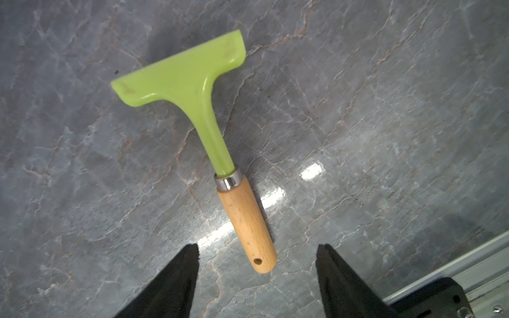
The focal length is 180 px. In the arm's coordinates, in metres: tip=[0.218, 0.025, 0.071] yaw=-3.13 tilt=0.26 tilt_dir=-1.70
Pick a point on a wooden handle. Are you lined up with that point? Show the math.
Wooden handle: pixel (245, 220)
Spot straight below the gripper: (255, 219)
Gap right in the image ≈ -0.007 m
Gap up in the image ≈ -0.001 m
Image right, in the arm's axes = (cos(yaw), sin(yaw)) = (cos(-3.13), sin(-3.13)) = (-1.000, -0.012)
Image up, in the arm's axes = (-sin(yaw), cos(yaw)) = (0.012, -1.000)
Move = gap right × image right + gap up × image up = -0.007 × (-1.000, -0.012) + (-0.001) × (0.012, -1.000) = (0.007, 0.001) m
Target = tip + move = (0.218, 0.025) + (0.007, 0.001) = (0.225, 0.026) m
Length of the move = √(0.007² + 0.001²) = 0.007 m
Lined up (within 0.02 m)? 0.007 < 0.02, so yes
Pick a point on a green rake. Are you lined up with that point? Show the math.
Green rake: pixel (193, 83)
Spot straight below the gripper: (255, 219)
Gap right in the image ≈ -0.037 m
Gap up in the image ≈ 0.084 m
Image right, in the arm's axes = (cos(yaw), sin(yaw)) = (cos(-3.13), sin(-3.13)) = (-1.000, -0.012)
Image up, in the arm's axes = (-sin(yaw), cos(yaw)) = (0.012, -1.000)
Move = gap right × image right + gap up × image up = -0.037 × (-1.000, -0.012) + 0.084 × (0.012, -1.000) = (0.038, -0.084) m
Target = tip + move = (0.218, 0.025) + (0.038, -0.084) = (0.256, -0.059) m
Length of the move = √(0.038² + (-0.084)²) = 0.092 m
Lined up (within 0.02 m)? 0.092 ≥ 0.02, so no
